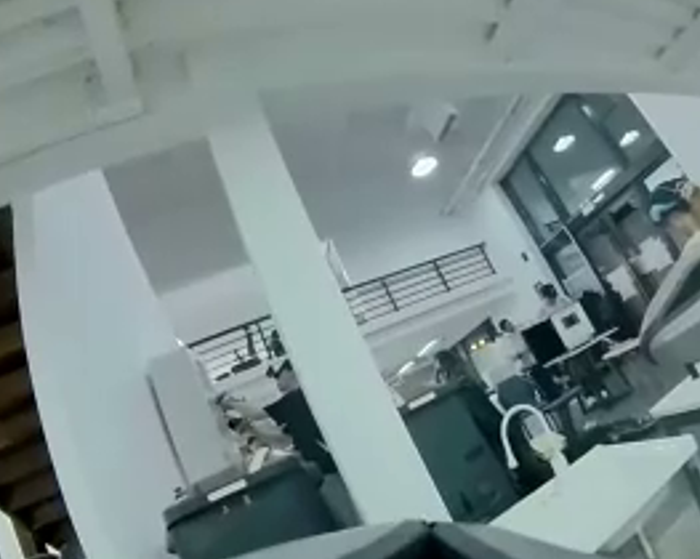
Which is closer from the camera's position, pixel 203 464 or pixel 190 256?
pixel 203 464

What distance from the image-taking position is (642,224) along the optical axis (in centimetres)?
487.1

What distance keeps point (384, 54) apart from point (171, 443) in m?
2.42

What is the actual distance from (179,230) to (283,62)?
294.2 cm

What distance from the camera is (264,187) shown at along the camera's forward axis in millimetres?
1386

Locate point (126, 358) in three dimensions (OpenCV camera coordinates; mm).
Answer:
(-1269, 412, 2165)

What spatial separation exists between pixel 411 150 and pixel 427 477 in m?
4.94

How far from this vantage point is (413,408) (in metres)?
1.58

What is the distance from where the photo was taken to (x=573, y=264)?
528.5 centimetres

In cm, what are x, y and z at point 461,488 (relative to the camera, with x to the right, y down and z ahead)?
(43.2, 84.2, 143.7)

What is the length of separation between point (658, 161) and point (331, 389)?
18.920ft

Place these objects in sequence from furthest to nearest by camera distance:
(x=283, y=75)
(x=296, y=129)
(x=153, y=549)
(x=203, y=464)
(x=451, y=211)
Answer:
(x=451, y=211), (x=296, y=129), (x=203, y=464), (x=283, y=75), (x=153, y=549)

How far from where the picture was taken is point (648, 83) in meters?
2.68

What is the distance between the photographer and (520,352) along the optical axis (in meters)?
4.18

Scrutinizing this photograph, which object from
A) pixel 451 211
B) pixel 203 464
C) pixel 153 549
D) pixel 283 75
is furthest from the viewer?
pixel 451 211

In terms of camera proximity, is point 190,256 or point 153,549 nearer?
point 153,549

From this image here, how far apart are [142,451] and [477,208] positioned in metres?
5.44

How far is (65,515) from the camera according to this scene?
227.2cm

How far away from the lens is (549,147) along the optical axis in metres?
5.70

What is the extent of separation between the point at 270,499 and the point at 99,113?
1.55 meters

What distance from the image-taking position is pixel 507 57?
2.12 metres

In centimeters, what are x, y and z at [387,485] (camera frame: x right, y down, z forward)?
(9.0, 56.7, 101.7)

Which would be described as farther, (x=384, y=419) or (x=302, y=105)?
(x=302, y=105)
